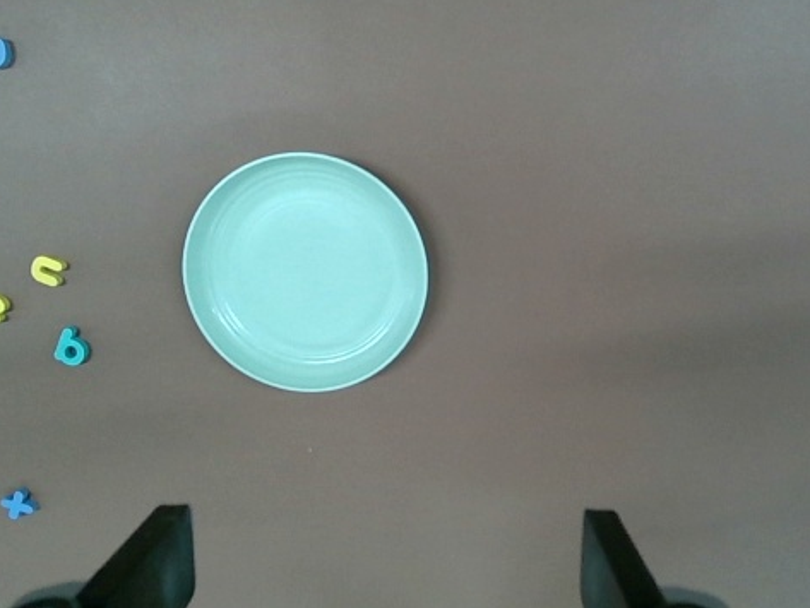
From the hand camera, give the blue plate @ (305, 271)'s vertical offset from the gripper centerline.
A. down: 0.9 inches B. up: 0.9 inches
Answer: B. up: 0.9 inches
How far sideways must you move the gripper to be aligned with the blue plate @ (305, 271)?
A. right: 3.8 inches B. left: 3.8 inches
Answer: B. left: 3.8 inches
Estimate the distance between the camera and the blue plate @ (305, 271).
A. 102.9 inches B. 47.5 inches C. 223.0 inches D. 21.9 inches
Answer: D. 21.9 inches
